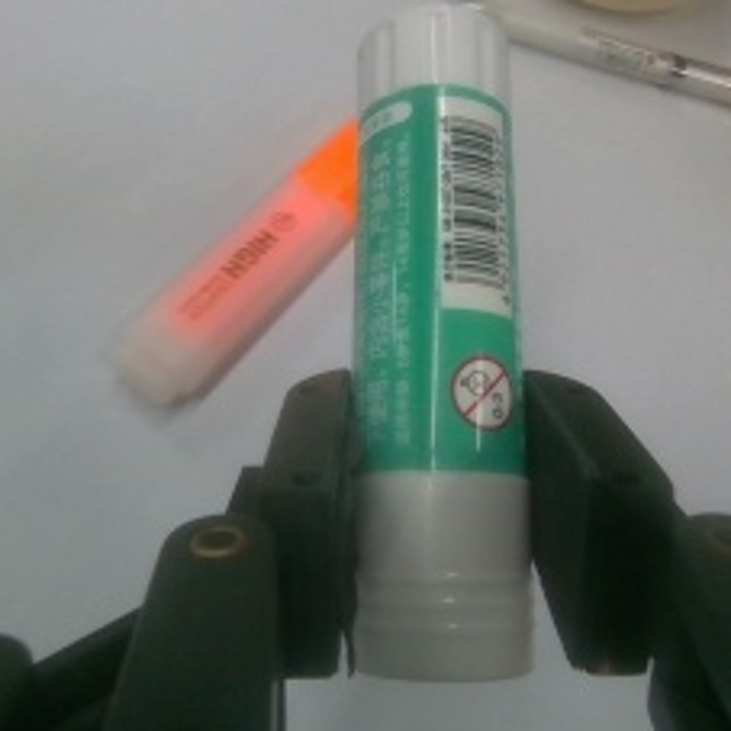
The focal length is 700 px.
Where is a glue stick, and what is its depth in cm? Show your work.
Position in the image: (442, 561)
Edges: (359, 344), (516, 344)
Size in pixels = 516 - 359 = 157 px
Actual size ≈ 1.9 cm
Depth = focal length · actual size / size in pixels = 700 · 1.9 / 157 = 8.5 cm
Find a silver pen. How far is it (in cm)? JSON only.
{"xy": [581, 43], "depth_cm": 26.7}
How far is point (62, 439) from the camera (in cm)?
19.0
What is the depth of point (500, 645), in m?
0.082
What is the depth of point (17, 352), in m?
0.198
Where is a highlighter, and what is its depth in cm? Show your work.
Position in the image: (188, 336)
Edges: (227, 240), (288, 301)
Size in pixels = √((288 - 227)² + (301 - 240)²) = 86 px
Actual size ≈ 2.5 cm
Depth = focal length · actual size / size in pixels = 700 · 2.5 / 86 = 20.3 cm
